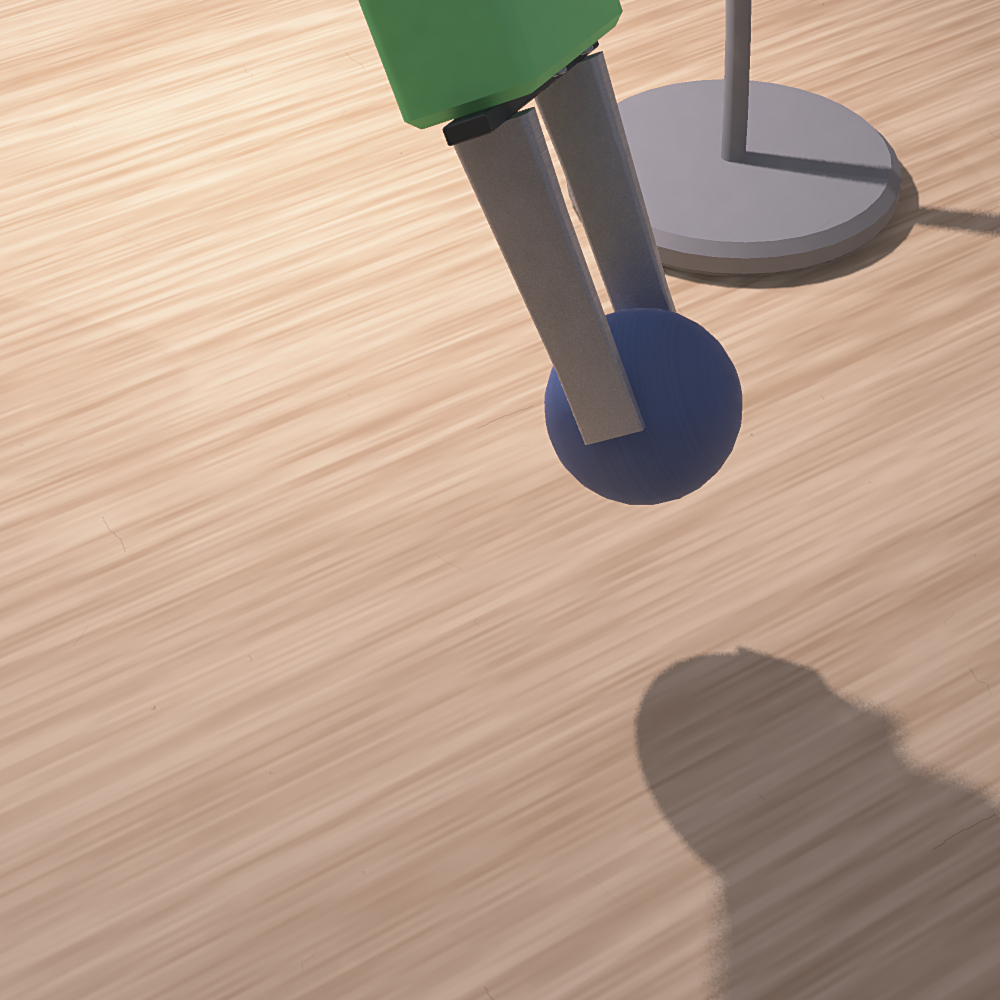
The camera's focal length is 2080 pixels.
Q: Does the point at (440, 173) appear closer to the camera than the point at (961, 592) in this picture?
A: No.
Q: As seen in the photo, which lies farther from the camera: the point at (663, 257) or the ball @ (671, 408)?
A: The point at (663, 257).
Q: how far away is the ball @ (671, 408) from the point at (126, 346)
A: Around 11.8 inches.
